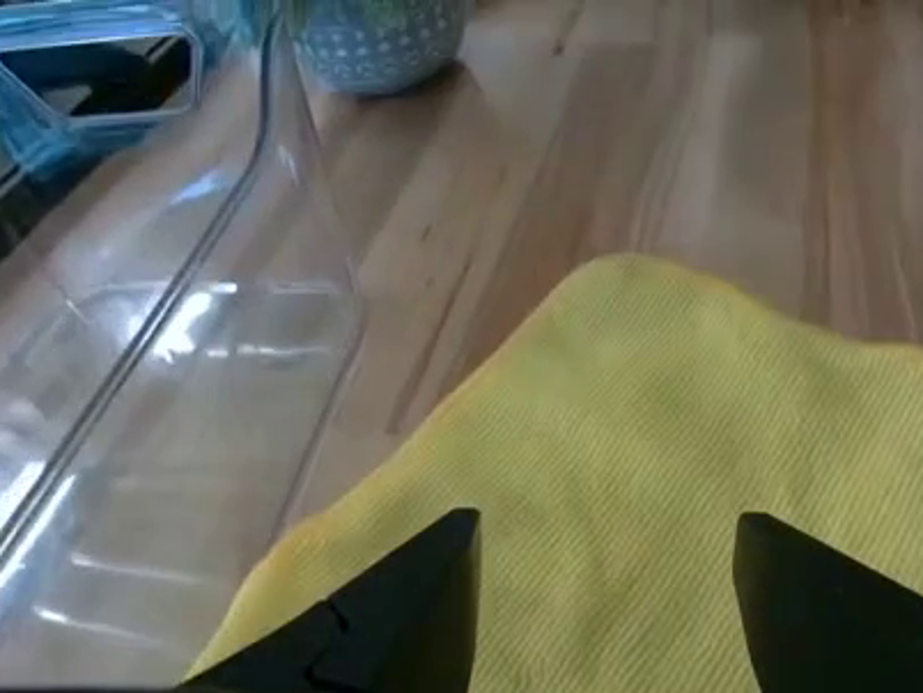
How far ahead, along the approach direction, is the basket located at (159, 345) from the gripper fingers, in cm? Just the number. 17.1
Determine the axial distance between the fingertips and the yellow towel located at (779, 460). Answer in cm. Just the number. 9.0
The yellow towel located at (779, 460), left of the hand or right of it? right
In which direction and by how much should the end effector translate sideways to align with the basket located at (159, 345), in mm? left by 158
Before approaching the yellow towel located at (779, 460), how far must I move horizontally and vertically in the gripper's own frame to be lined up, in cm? right by 5.0; down by 2.4
